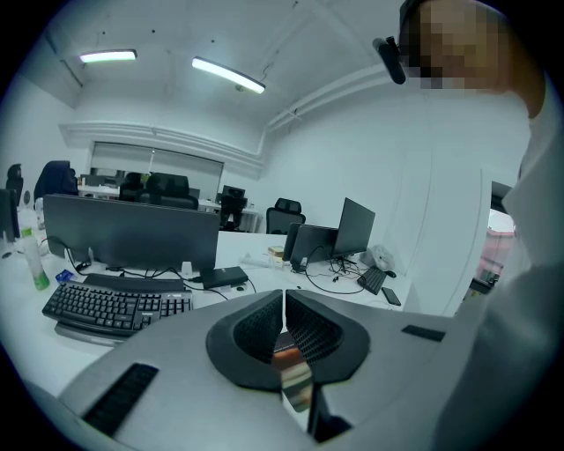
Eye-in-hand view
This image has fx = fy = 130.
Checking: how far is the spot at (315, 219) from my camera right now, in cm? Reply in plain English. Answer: The distance between the lens and the spot at (315, 219) is 197.9 cm.
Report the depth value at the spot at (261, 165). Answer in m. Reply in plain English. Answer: Looking through the camera, the spot at (261, 165) is about 3.550 m away.
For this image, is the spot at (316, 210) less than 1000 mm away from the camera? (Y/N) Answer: N
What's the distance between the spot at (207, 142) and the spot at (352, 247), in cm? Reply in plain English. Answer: As the crow flies, the spot at (207, 142) to the spot at (352, 247) is 320.5 cm.
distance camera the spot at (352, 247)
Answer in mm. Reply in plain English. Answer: From the lens, the spot at (352, 247) is about 906 mm away.
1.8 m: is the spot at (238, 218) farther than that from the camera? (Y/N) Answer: Y
